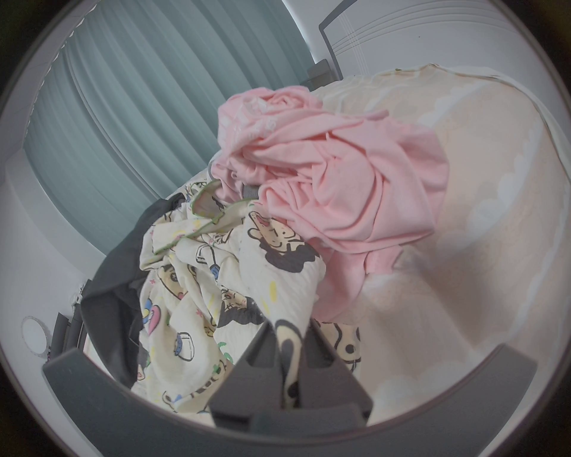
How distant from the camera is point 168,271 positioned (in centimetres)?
13.8

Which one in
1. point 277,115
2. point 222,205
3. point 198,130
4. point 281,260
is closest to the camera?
point 281,260

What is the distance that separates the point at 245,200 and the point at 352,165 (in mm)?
115

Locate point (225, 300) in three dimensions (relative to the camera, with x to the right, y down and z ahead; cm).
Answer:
(-4.1, 4.9, 9.7)

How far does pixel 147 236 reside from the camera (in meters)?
0.175

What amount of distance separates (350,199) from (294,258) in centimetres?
5.0

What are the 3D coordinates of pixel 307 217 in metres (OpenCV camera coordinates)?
(0.015, -0.008, 0.104)

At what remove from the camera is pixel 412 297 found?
7.7cm

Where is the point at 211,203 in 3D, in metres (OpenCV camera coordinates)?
(-0.098, -0.033, 0.192)

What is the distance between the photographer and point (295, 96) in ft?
0.378

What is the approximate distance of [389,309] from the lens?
0.081 meters

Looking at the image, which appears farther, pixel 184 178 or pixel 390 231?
pixel 184 178

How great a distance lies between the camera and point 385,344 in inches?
2.73

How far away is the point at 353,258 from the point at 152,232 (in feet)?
0.811

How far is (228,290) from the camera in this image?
0.101 meters

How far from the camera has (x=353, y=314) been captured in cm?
9.1

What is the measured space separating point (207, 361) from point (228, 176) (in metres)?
0.187

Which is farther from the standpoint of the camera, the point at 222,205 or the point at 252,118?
the point at 222,205

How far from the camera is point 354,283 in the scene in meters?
0.100

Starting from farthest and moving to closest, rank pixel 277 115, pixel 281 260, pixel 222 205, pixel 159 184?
pixel 159 184, pixel 222 205, pixel 277 115, pixel 281 260

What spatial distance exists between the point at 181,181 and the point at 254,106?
1407mm

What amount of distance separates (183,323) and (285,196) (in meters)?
0.132

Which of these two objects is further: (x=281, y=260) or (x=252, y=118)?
(x=252, y=118)
